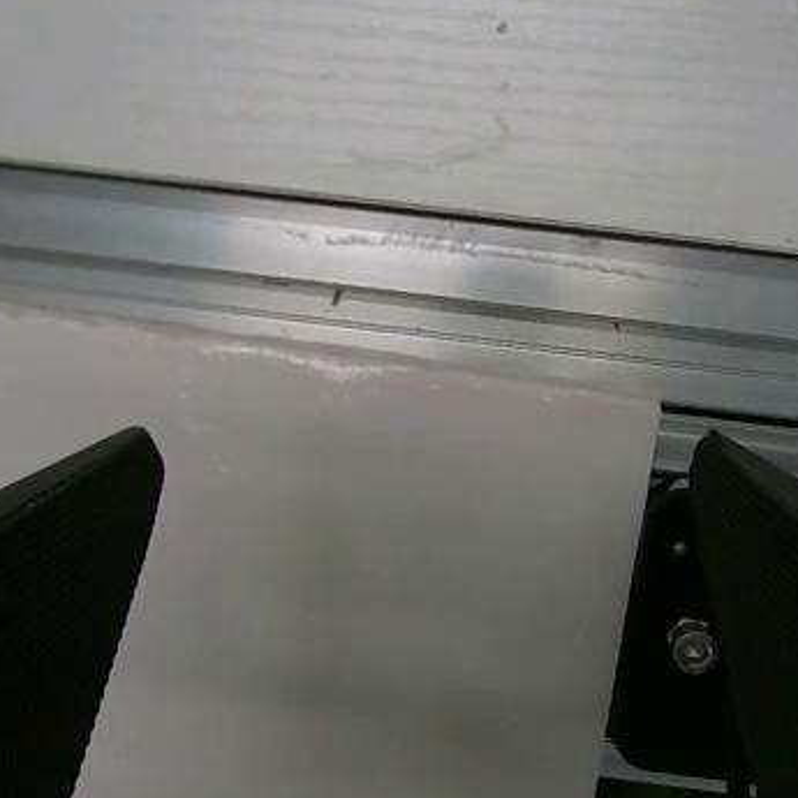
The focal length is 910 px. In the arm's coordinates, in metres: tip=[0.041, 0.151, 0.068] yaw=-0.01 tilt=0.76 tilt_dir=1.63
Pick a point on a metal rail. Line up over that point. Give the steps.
Metal rail: at (463, 285)
Where the gripper would land: (451, 398)
Gap right in the image: about 0.003 m
Gap up in the image: about 0.025 m
Image right, in the arm's axes = (cos(yaw), sin(yaw)) = (cos(-0.01), sin(-0.01)) = (1.000, -0.010)
Image up, in the arm's axes = (-sin(yaw), cos(yaw)) = (0.010, 1.000)
Move = gap right * image right + gap up * image up = 0.003 * (1.000, -0.010) + 0.025 * (0.010, 1.000) = (0.003, 0.025) m
Target = tip + move = (0.041, 0.151) + (0.003, 0.025) = (0.044, 0.176) m
Distance to move = sqrt(0.003^2 + 0.025^2) = 0.025 m
Lined up before moving (within 0.02 m)? 0.025 >= 0.02, so no
